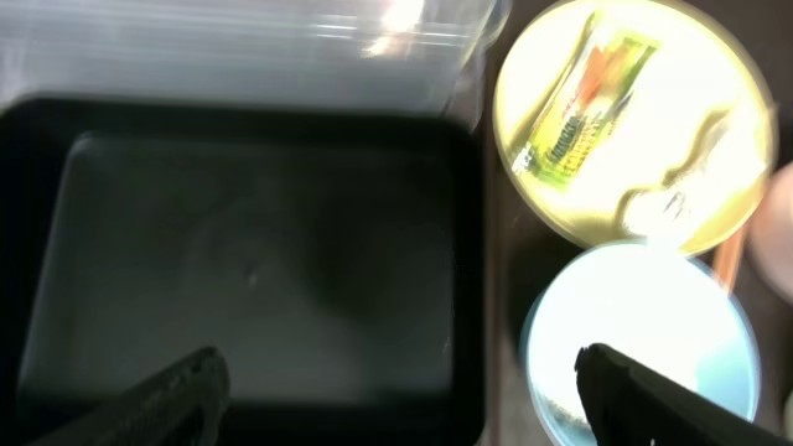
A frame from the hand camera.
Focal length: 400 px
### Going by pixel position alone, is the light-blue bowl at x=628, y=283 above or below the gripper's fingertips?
Above.

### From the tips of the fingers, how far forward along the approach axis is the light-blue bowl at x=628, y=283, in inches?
About 5.4 in.

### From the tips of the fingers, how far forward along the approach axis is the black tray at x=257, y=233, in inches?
About 5.9 in.

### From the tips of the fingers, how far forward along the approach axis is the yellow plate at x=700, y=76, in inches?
About 9.2 in.

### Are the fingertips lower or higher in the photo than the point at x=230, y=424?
Higher.

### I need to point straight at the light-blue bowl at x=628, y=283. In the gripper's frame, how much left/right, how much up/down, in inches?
Right: 5.7 in, down: 2.8 in.

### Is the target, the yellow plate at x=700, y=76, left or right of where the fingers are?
Right.

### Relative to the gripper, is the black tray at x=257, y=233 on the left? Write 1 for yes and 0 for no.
1

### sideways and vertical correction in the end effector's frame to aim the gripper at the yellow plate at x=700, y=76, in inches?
Right: 8.5 in, up: 1.6 in.

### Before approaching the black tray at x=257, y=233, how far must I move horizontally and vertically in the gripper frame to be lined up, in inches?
Left: 3.5 in, down: 1.7 in.

